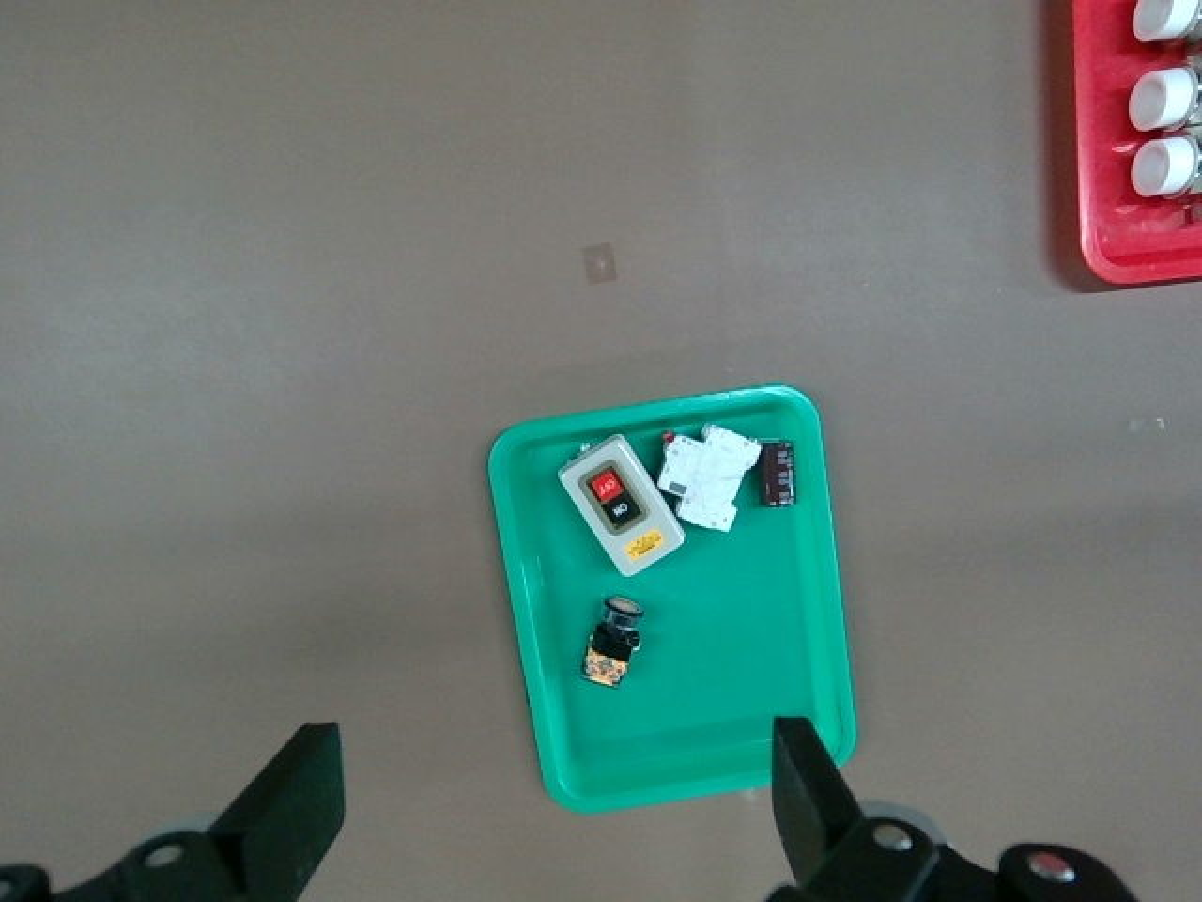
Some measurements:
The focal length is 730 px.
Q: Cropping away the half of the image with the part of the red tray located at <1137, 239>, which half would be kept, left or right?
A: left
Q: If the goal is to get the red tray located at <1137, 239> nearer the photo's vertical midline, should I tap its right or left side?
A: right
